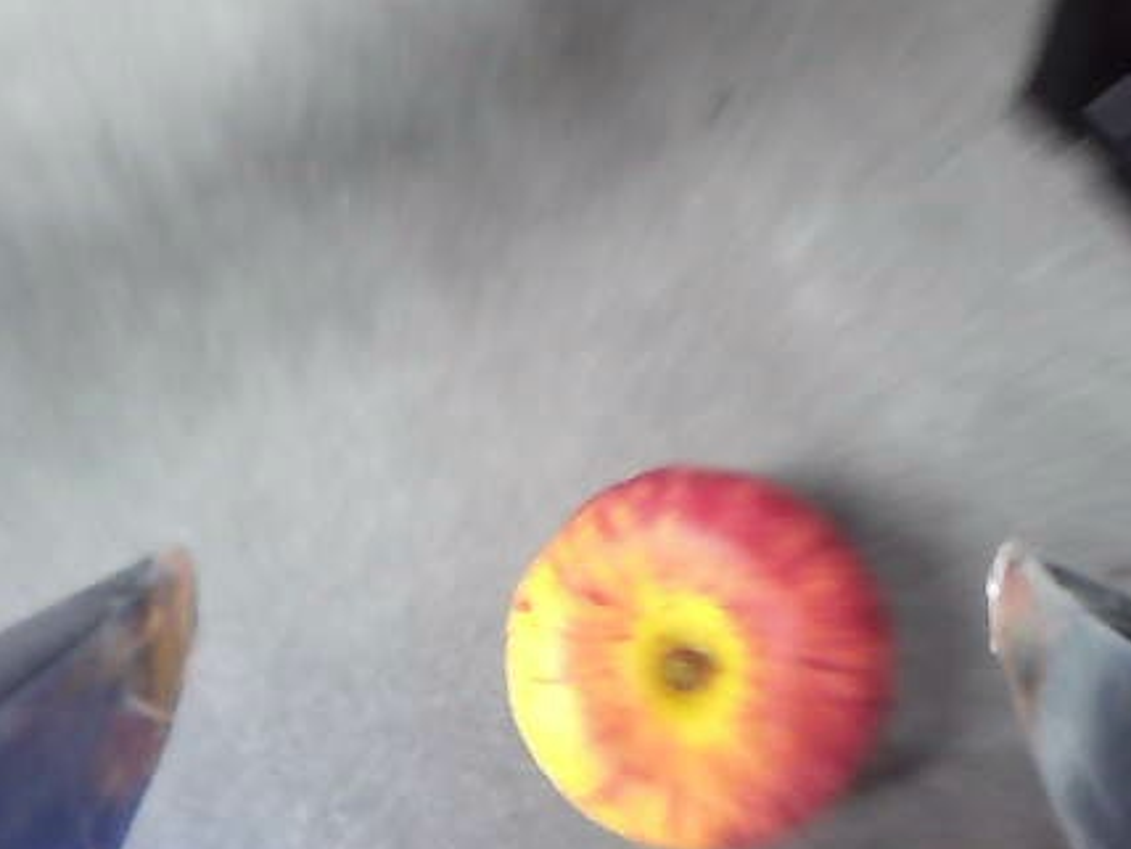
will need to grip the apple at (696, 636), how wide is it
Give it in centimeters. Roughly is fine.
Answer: Approximately 6 cm
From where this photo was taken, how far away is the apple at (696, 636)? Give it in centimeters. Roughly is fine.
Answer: Approximately 20 cm
